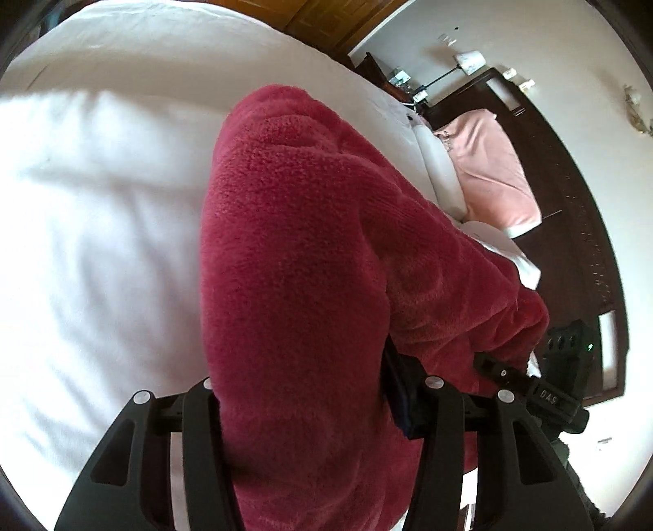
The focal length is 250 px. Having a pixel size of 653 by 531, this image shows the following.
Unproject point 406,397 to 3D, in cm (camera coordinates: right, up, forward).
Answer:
(2.5, -3.9, 6.8)

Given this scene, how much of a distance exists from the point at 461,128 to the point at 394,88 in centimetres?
51.6

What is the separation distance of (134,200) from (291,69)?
79.0 centimetres

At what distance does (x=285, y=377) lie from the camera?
0.060m

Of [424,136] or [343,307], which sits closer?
[343,307]

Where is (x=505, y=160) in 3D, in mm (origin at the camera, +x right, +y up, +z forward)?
(800, 484, 835)

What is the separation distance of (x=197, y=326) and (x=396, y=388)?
173mm

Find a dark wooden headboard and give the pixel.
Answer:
[579, 196]

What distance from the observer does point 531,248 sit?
78.0 centimetres

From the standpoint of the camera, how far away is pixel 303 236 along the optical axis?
0.067 m

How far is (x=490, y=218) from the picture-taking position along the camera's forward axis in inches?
34.58

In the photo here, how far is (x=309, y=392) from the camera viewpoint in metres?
0.062

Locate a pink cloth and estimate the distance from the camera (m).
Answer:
(494, 163), 0.873 m

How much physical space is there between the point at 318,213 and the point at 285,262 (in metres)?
0.017

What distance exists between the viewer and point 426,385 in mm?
69

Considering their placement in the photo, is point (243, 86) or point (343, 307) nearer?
point (343, 307)

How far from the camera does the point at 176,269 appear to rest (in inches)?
7.33

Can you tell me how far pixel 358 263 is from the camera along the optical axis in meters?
0.073

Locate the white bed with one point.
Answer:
(94,213)

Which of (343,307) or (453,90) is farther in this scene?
(453,90)
